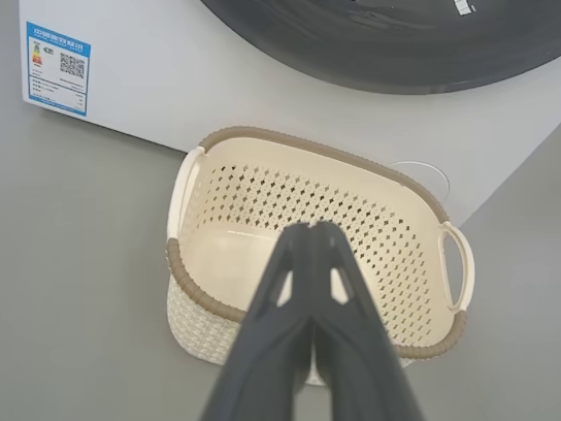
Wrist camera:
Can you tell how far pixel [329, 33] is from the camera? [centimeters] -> 41.4 cm
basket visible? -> yes
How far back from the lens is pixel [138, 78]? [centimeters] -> 52.2 cm
